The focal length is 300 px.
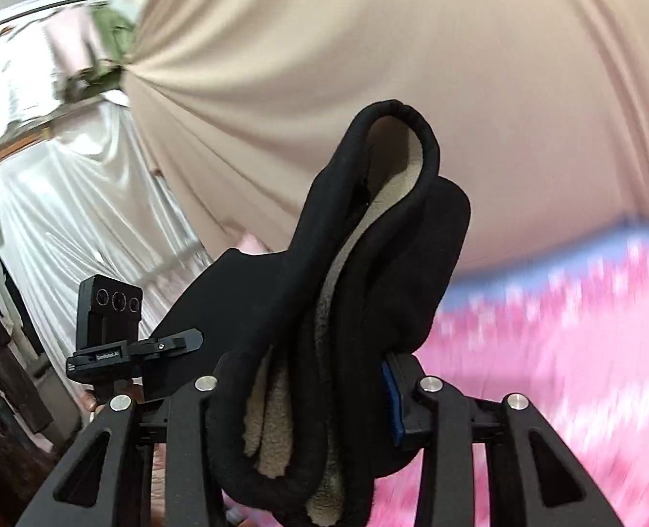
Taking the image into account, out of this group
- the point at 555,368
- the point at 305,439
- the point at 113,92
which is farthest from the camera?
the point at 113,92

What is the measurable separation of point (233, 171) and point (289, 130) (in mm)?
249

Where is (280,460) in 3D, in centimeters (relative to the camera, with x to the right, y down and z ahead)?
(-1.2, 5.4, 6.7)

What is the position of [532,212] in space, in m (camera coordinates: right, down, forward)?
(0.368, -0.086, 0.425)

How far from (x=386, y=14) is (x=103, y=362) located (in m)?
0.551

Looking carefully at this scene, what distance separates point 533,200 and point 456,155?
160 mm

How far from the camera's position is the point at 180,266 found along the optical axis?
1005 millimetres

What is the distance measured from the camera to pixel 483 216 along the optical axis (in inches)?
19.09

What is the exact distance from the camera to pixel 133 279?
939 millimetres

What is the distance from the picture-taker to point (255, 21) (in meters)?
0.424

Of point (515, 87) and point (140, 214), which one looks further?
point (140, 214)

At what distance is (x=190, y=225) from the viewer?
100.4 centimetres

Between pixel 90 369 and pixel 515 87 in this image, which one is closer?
pixel 90 369

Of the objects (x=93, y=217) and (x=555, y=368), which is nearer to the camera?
(x=555, y=368)

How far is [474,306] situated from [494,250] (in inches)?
4.78

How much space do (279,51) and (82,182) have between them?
96.1 cm

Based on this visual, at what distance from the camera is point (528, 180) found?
0.391 meters

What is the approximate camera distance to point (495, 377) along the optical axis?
351mm

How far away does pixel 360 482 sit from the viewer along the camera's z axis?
0.221 ft

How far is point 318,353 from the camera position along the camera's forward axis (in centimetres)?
8.7

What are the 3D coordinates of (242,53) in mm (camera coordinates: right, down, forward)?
(-168, -428, 479)

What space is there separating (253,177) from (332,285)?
2.232ft

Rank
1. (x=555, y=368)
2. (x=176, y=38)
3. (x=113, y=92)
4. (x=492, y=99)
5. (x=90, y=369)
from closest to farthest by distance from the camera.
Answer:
(x=90, y=369)
(x=555, y=368)
(x=492, y=99)
(x=176, y=38)
(x=113, y=92)
